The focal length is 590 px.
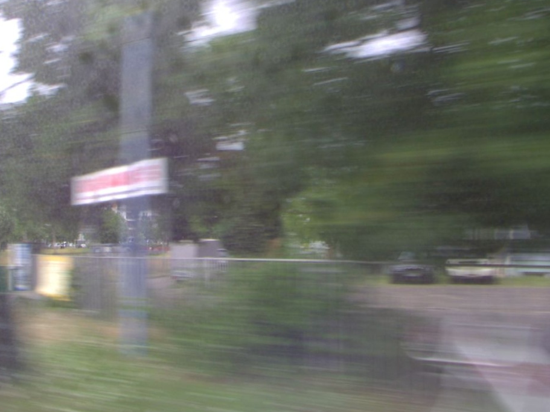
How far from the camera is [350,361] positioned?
20.3ft

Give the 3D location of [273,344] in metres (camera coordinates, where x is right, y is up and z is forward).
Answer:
(-0.02, -1.36, 6.04)

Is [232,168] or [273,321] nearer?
[273,321]

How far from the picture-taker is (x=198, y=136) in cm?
975

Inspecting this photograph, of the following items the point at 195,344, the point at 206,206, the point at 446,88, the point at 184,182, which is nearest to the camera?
the point at 446,88

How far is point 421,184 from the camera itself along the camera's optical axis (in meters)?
4.16

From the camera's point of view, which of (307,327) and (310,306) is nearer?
(307,327)

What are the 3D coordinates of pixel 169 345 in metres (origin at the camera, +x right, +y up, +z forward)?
(-1.07, -1.37, 5.92)

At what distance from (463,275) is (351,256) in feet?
2.65

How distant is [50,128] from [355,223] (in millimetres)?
8138

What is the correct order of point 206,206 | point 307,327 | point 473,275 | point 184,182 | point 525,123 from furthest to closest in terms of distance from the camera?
point 184,182
point 206,206
point 307,327
point 473,275
point 525,123

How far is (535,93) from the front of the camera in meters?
3.32

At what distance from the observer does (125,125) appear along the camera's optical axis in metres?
9.45

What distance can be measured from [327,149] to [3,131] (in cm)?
887

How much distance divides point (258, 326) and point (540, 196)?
375 centimetres

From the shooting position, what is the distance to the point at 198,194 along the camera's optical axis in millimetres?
8805

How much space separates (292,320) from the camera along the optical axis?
646 cm

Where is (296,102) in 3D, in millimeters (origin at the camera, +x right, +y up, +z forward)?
(159, 815, 5028)

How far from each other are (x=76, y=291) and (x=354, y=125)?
277 inches

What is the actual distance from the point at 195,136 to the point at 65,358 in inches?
181

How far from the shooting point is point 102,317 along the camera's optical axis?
9.09m

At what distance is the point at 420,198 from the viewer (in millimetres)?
4240
